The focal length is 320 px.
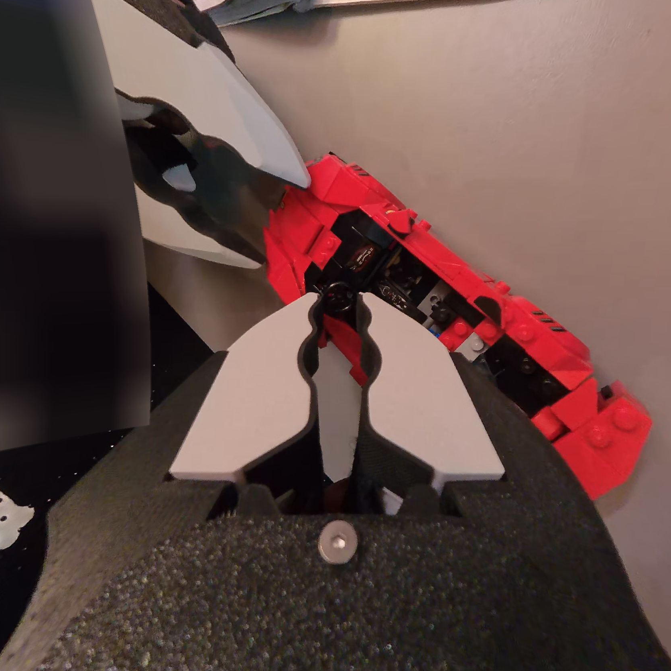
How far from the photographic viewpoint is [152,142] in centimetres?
15.5

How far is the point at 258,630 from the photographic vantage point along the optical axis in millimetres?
44

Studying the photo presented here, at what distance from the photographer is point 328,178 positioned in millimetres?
130

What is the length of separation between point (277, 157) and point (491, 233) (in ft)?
0.294

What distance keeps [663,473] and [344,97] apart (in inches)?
7.79

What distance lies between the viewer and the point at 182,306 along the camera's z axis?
0.845ft

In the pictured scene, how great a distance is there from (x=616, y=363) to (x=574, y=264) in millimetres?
37

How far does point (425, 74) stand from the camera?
129 millimetres

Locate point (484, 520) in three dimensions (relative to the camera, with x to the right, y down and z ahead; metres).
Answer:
(0.026, 0.032, 0.058)

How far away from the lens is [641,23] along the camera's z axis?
0.301 ft

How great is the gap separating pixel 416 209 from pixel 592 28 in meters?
0.077

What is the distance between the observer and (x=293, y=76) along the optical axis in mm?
167

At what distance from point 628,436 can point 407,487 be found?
2.57 inches

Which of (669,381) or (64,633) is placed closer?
(64,633)

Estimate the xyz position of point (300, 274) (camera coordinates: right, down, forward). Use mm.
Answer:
(-16, -29, 151)

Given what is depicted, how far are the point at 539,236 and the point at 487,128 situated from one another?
0.153 feet

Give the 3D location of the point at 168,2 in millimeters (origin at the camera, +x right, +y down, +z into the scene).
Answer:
(-54, -108, 100)

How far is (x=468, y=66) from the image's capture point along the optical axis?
0.392 ft

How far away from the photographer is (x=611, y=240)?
0.104 meters

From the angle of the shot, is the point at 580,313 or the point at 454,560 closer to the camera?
the point at 454,560
